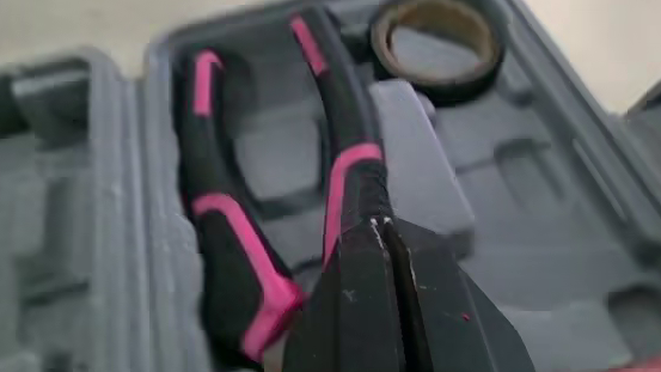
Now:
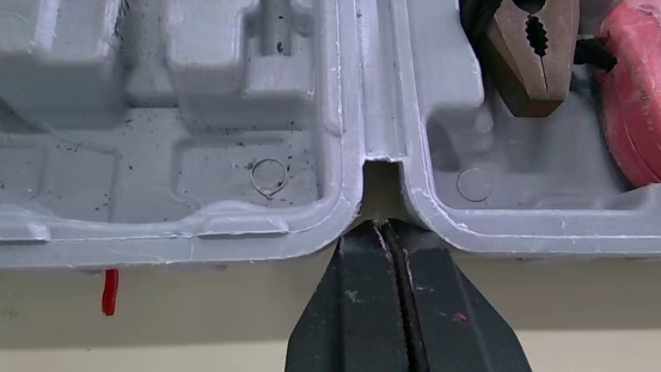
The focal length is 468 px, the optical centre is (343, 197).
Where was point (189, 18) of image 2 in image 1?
out of view
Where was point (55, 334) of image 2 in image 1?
out of view
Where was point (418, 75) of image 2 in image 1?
out of view
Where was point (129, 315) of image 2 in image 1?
out of view
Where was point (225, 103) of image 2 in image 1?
out of view
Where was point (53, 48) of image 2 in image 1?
out of view
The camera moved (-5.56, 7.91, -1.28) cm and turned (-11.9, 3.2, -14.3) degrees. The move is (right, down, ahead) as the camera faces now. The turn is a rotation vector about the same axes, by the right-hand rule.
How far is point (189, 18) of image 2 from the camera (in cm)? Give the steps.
Same point in image 1: out of view, so can't triangulate
Estimated depth ≈ 10.0 cm
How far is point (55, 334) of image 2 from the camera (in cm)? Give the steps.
Same point in image 1: out of view, so can't triangulate
Estimated depth ≈ 9.4 cm
